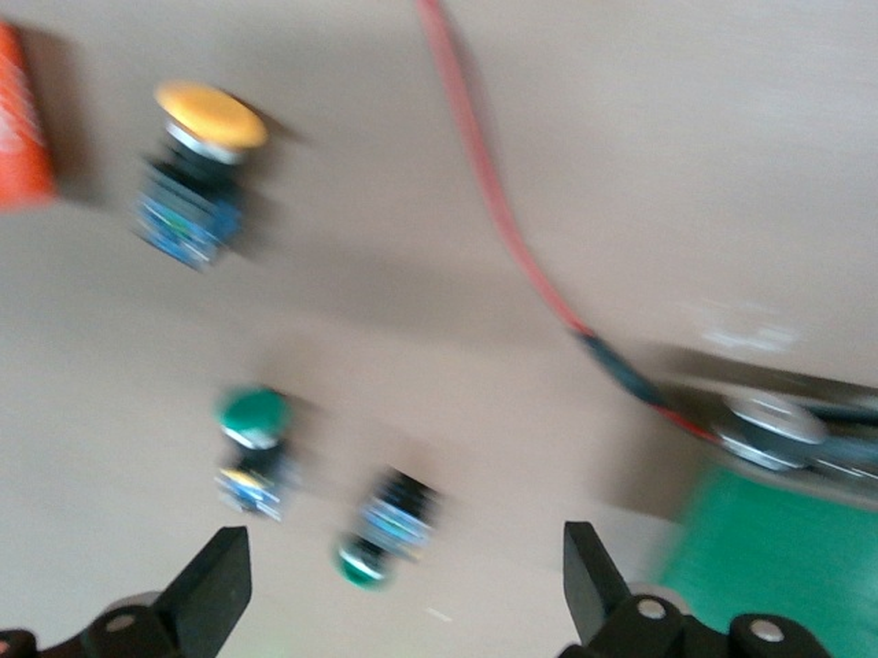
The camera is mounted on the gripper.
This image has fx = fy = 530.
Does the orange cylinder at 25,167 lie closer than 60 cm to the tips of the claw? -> yes
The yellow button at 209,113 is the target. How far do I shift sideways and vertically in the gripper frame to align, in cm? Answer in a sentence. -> The alignment correction needed for the yellow button at 209,113 in gripper coordinates is 9 cm left and 15 cm up.
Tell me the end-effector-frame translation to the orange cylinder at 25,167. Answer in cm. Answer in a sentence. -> The fingertips will meet the orange cylinder at 25,167 after a gripper-frame move of 20 cm left, 14 cm up and 11 cm forward.
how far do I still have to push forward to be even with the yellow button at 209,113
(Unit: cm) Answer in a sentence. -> Along where the gripper points, the separation between its tips and the yellow button at 209,113 is 8 cm.
